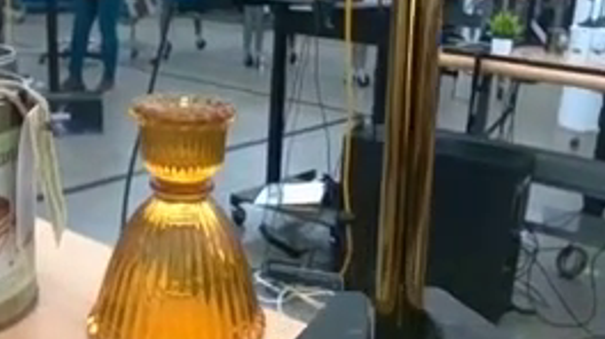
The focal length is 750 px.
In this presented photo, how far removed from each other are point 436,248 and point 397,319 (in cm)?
237.8

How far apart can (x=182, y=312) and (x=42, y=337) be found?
0.187 ft

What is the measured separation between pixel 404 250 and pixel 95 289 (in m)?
0.25

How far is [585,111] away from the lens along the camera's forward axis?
3.58 metres

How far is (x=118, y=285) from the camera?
0.28 m

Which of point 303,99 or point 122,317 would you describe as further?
point 303,99

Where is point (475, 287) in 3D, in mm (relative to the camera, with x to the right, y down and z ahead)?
(575, 392, 2436)

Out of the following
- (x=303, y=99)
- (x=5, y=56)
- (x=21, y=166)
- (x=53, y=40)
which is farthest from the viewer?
(x=53, y=40)

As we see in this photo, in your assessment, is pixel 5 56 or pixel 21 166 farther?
pixel 5 56

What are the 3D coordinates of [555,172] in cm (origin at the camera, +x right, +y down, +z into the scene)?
(83.9, 1.2, 243.3)

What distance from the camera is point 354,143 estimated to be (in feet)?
7.96

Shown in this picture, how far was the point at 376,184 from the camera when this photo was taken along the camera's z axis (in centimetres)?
240.4

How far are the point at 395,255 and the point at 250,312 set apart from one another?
20.2 centimetres

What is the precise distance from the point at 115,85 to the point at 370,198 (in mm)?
3499

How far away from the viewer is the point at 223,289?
0.28 m

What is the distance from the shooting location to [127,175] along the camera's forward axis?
12.105ft

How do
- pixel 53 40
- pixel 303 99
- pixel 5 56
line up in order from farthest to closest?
1. pixel 53 40
2. pixel 303 99
3. pixel 5 56

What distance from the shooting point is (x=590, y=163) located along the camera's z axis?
2.41 meters

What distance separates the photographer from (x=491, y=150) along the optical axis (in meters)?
2.37

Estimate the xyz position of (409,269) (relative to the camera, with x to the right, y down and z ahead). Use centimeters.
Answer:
(1.4, 1.3, 9.7)

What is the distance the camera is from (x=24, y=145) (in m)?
0.27

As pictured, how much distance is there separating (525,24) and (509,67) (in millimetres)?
392
